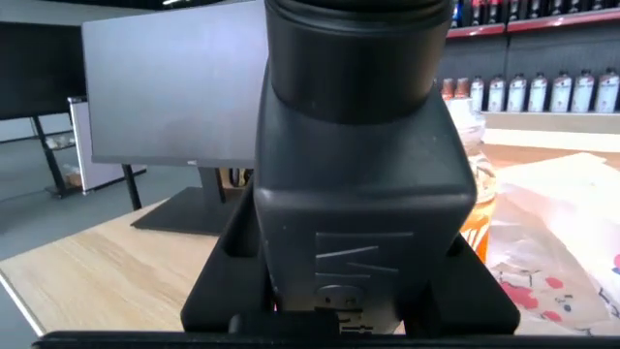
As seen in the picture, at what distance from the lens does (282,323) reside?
6.3 centimetres

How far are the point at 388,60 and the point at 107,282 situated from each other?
0.539 meters

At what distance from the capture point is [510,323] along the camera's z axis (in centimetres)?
6.7

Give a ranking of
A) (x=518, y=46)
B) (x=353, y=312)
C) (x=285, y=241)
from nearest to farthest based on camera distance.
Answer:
(x=285, y=241)
(x=353, y=312)
(x=518, y=46)

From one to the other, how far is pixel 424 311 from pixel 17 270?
2.170 feet

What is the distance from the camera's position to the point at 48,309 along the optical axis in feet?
1.358

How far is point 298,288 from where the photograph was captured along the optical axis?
74mm

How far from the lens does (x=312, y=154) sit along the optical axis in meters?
0.057

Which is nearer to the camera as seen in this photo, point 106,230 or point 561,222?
point 561,222

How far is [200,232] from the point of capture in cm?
57.4

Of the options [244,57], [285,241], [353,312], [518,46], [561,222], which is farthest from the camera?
[518,46]

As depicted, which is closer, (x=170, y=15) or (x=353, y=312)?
(x=353, y=312)

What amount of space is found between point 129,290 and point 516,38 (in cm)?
204.5

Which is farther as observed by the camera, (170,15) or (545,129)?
(170,15)

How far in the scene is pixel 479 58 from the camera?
1.807 meters

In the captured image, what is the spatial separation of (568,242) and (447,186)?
0.382 metres

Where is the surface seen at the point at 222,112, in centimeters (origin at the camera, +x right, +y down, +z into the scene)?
(-15.7, -11.3, 58.4)

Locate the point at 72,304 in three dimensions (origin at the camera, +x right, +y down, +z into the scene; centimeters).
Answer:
(-31.1, 17.1, 42.0)

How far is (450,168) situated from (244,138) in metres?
0.543

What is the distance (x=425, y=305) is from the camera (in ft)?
0.250

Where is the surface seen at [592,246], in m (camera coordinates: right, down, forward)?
(0.287, 0.072, 0.323)

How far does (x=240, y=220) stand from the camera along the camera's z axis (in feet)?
0.295

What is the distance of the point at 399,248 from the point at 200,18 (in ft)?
2.046
